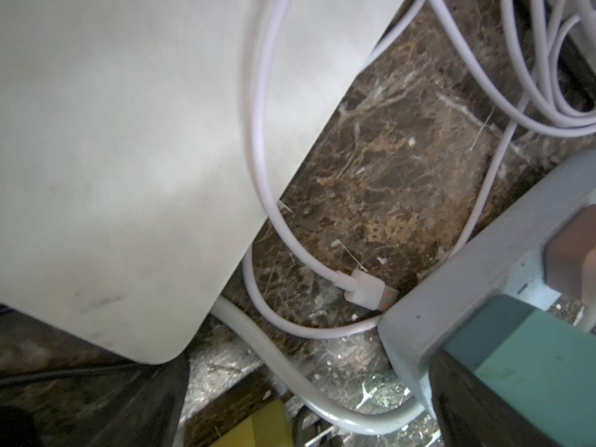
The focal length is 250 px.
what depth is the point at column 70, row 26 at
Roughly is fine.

7 cm or so.

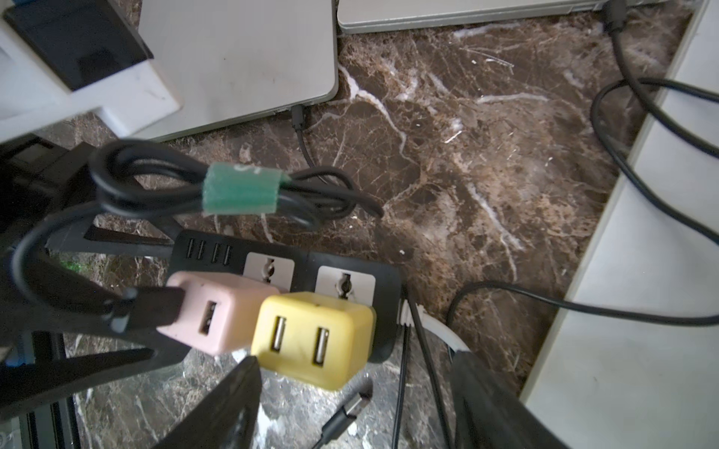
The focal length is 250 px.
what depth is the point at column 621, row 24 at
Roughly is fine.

14 cm or so.

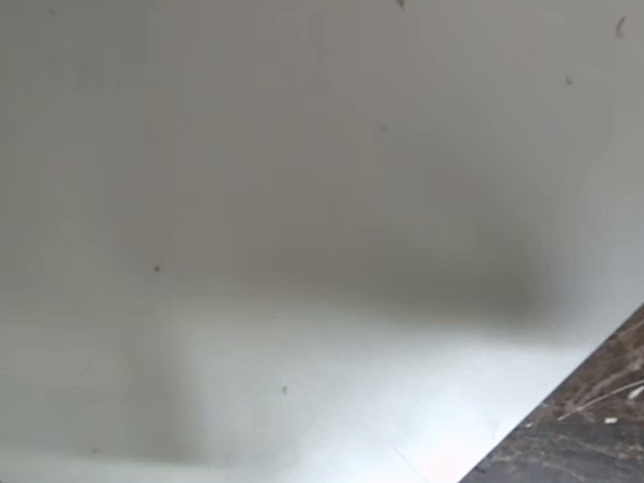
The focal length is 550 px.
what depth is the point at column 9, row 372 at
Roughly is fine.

12 cm or so.

